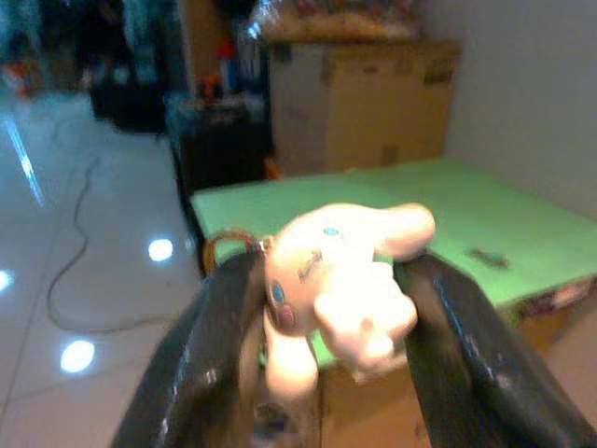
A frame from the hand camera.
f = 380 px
Between the surface at column 256, row 361 and the surface at column 382, row 35, which is at greater depth?
Answer:
The surface at column 382, row 35.
Figure out whether the surface at column 223, row 290 or the surface at column 379, row 17 is nearer the camera.
Answer:
The surface at column 223, row 290.
distance the surface at column 372, row 312 and the surface at column 223, row 290
Answer:
0.030 metres.
